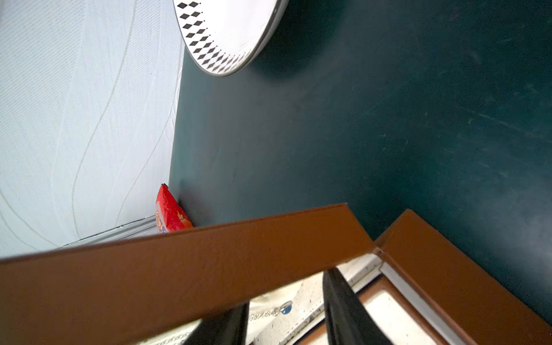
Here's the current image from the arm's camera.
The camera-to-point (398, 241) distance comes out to 0.11 m.
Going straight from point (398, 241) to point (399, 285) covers 0.02 m.
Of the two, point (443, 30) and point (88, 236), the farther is point (88, 236).
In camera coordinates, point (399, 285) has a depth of 0.09 m.
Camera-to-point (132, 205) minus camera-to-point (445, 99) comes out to 0.48 m.
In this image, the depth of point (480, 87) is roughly 0.10 m.
